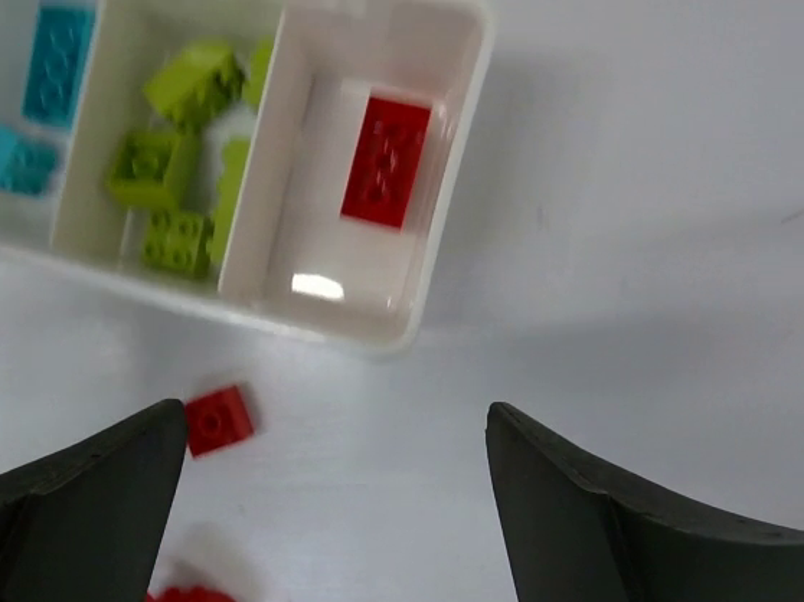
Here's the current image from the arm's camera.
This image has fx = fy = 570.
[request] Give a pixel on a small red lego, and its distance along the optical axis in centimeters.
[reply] (216,418), 31 centimetres
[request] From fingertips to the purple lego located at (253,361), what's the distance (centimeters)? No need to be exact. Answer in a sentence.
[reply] No purple lego in view, so I can't say.
